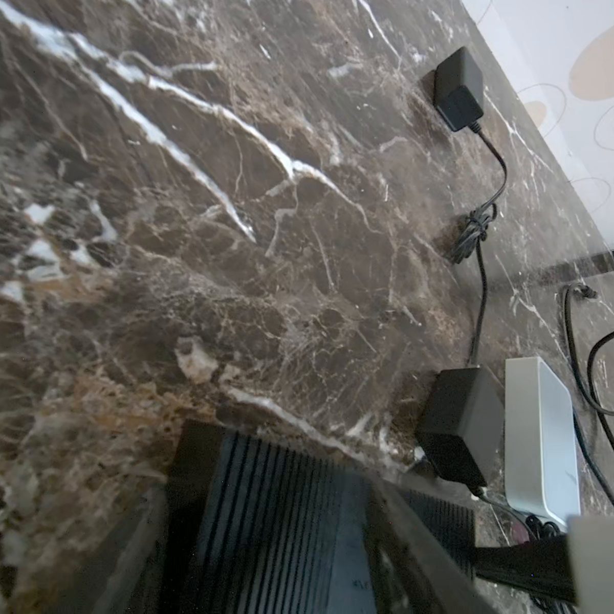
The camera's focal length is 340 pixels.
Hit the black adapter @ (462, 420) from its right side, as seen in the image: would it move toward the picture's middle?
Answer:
Yes.
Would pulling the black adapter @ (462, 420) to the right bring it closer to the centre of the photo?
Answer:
No.
